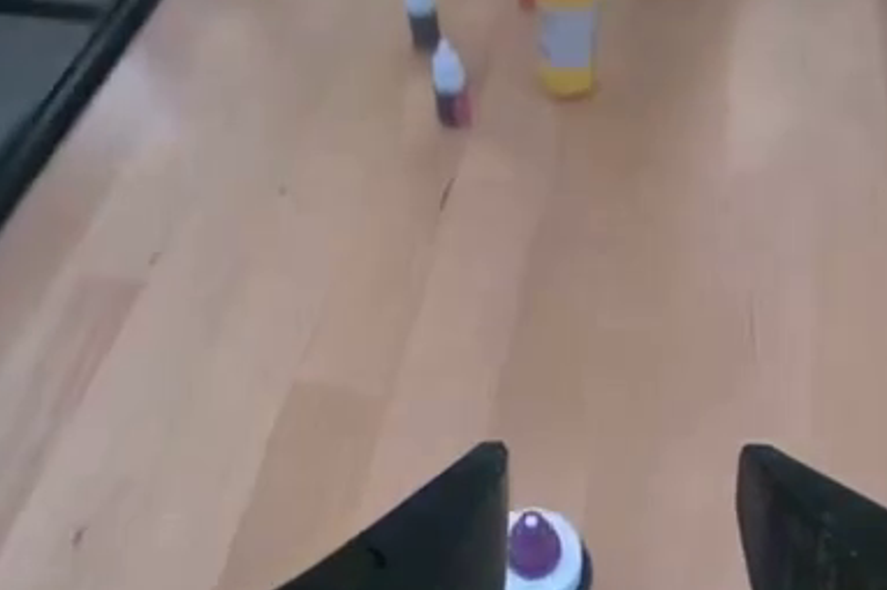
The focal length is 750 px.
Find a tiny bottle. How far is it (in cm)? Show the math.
Location: (450, 82)
Edge pixels: (444, 40), (455, 125)
Size in the image = √((455 − 444)² + (125 − 40)²) = 86 px
Actual size ≈ 4.3 cm
Depth = focal length × actual size / size in the image = 750 × 4.3 / 86 = 37.5 cm
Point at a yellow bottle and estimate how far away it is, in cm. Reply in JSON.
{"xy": [580, 1], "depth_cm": 38.2}
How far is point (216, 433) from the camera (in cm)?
32.6
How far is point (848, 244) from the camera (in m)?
0.37
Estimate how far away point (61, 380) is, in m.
0.34
